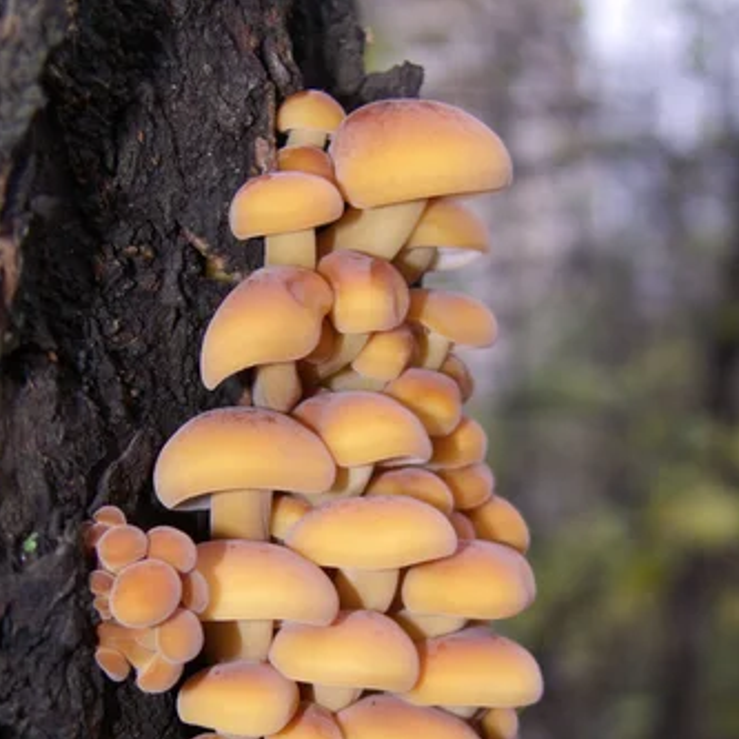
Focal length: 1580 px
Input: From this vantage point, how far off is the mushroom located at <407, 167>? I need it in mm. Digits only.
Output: 330
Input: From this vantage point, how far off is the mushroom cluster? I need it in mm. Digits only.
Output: 355
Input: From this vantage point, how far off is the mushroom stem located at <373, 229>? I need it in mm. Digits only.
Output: 349
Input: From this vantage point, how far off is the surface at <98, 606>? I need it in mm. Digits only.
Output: 313
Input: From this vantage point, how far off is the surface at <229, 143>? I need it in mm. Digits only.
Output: 340
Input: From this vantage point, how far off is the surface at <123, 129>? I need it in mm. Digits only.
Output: 320
